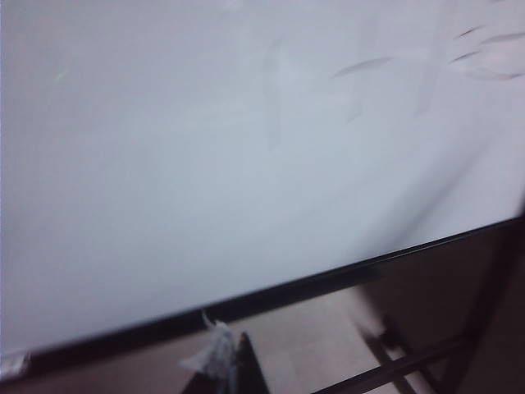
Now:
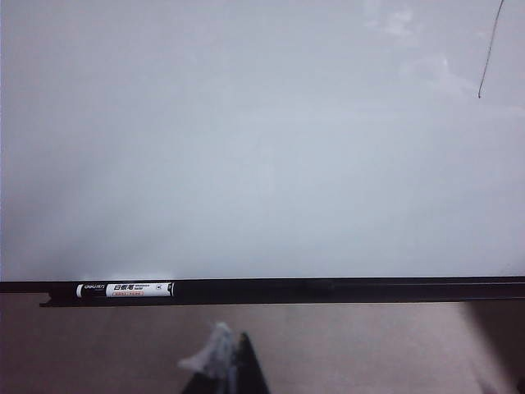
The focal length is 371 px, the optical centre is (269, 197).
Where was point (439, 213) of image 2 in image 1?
[269, 239]
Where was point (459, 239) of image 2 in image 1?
[291, 254]
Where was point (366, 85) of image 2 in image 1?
[177, 151]
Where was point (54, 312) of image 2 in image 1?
out of view
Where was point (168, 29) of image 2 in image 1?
out of view
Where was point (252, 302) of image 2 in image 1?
[113, 361]
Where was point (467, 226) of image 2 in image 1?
[294, 243]
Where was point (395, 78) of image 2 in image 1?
[202, 141]
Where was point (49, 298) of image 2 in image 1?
out of view
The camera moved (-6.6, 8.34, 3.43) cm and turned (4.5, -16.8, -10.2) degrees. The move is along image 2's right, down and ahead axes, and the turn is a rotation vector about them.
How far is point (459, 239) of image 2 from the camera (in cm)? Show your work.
In image 1: (291, 254)
Lens distortion: small
Corrected for the turn = (291, 254) rotated by (-4.5, 16.8, 10.2) degrees = (392, 302)
Parallax in x = 392 - 459 = -67 px
Pixels from centre = 392 - 269 = 123 px
Depth = (focal length · move right - pixels from centre · move ahead) / parallax = (371 · (-6.6) - 123 · 3.43) / (-67) = (-2448.6 - 421.89) / (-67) = -2870.49 / (-67) = 42.8 cm
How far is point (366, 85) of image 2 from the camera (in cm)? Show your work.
In image 1: (177, 151)
Lens distortion: small
Corrected for the turn = (177, 151) rotated by (-4.5, 16.8, 10.2) degrees = (294, 176)
Parallax in y = 176 - 85 = 91 px
Pixels from centre = 176 - 197 = -21 px
Depth = (focal length · move down - pixels from centre · move ahead) / parallax = (371 · 8.34 - (-21) · 3.43) / 91 = (3094.14 - (-72.03)) / 91 = 3166.17 / 91 = 34.8 cm
